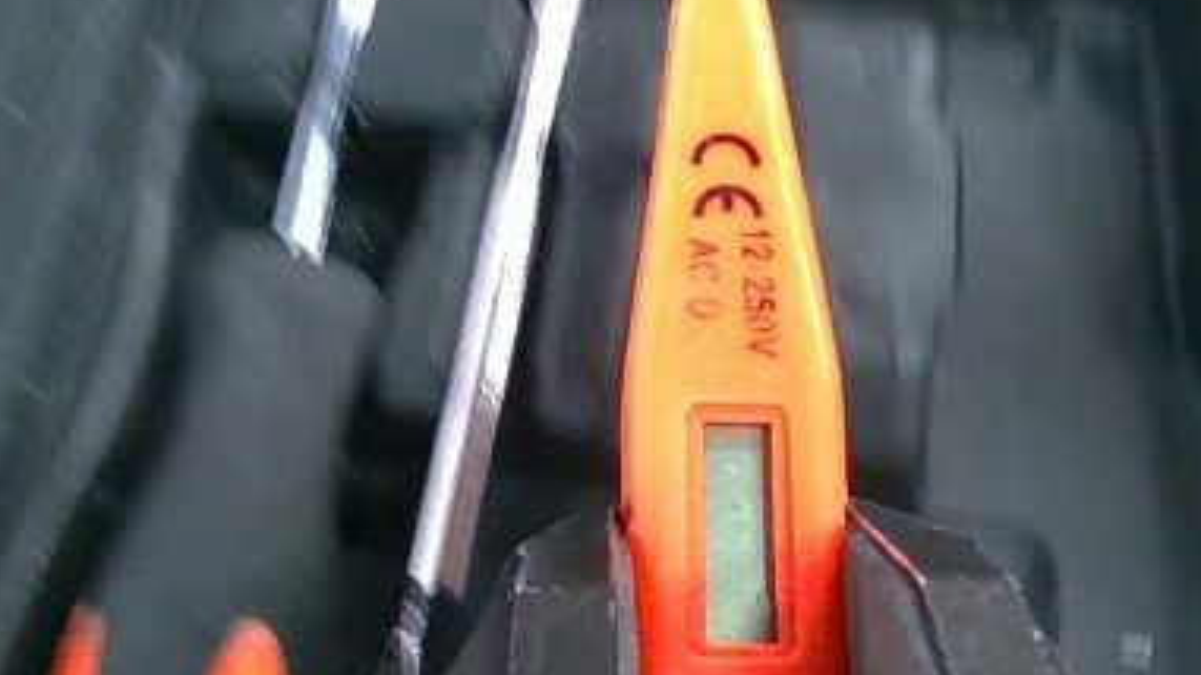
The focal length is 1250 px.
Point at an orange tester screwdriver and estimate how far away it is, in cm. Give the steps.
Location: (713, 354)
Endpoints: (629, 533), (844, 527)
Size in pixels = √((844 − 629)² + (533 − 527)²) = 215 px
Actual size ≈ 1.6 cm
Depth = focal length × actual size ÷ size in pixels = 1250 × 1.6 ÷ 215 = 9.3 cm
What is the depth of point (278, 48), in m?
0.13
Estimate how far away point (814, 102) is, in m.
0.13
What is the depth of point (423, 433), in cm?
12.2
